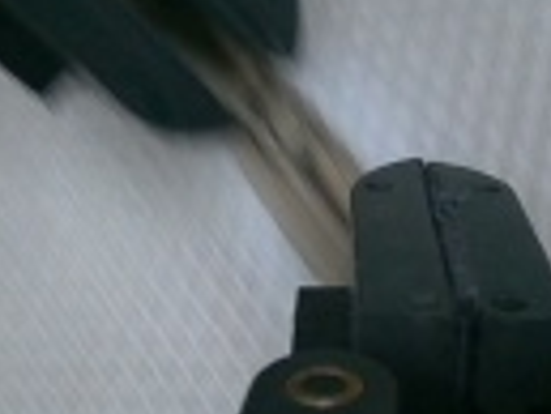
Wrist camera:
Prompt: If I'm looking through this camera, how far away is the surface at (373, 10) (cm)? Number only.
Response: 13.4

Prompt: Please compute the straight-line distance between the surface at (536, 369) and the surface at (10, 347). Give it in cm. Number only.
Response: 9.0

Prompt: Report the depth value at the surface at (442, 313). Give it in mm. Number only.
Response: 69

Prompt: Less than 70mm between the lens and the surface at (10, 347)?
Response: no

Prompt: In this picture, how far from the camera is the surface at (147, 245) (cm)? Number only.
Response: 13.6

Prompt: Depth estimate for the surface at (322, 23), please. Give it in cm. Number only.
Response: 13.6

